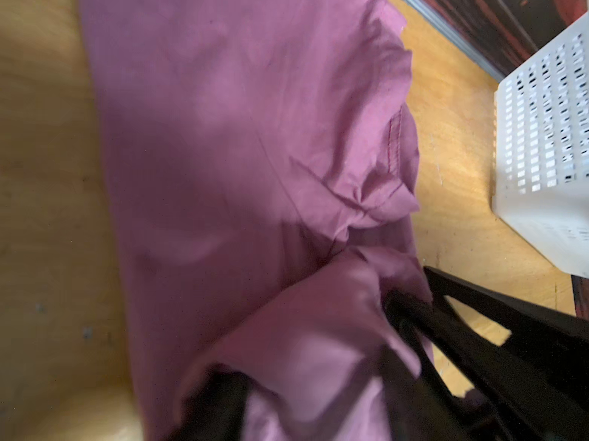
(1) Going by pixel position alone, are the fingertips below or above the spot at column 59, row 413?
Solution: above
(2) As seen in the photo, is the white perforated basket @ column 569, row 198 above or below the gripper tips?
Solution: above
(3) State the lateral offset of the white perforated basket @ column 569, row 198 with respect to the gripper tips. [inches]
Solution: right: 9.9 in
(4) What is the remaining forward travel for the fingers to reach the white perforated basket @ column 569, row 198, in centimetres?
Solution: roughly 16.0 cm
